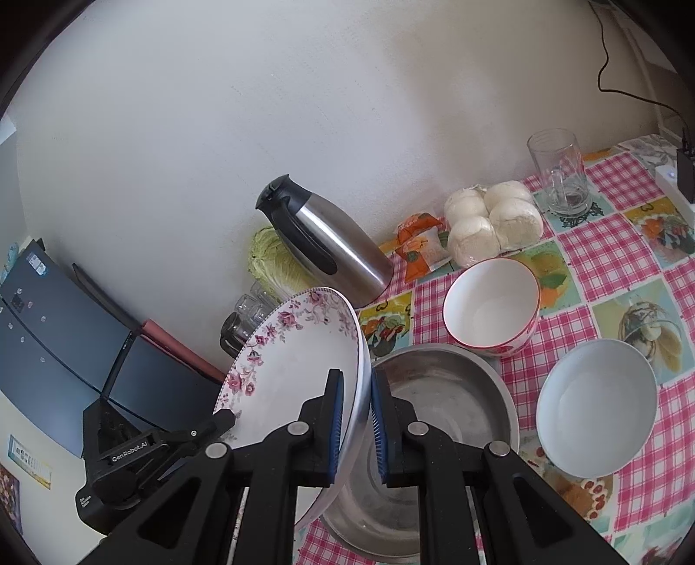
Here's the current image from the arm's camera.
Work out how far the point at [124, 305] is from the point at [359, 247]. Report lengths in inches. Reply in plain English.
In the real scene, the point at [124, 305] and the point at [359, 247] are separated by 62.8 inches, point to point.

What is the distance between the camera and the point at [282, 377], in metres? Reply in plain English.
The z-distance from the camera to the point at [282, 377] is 0.213 metres.

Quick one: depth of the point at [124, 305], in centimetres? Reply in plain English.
The point at [124, 305] sits 119.9 centimetres from the camera.

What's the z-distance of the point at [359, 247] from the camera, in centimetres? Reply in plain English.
The camera sees the point at [359, 247] at a depth of 45.8 centimetres.

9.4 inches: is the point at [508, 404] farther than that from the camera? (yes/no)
no

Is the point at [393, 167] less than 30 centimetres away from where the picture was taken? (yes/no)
no

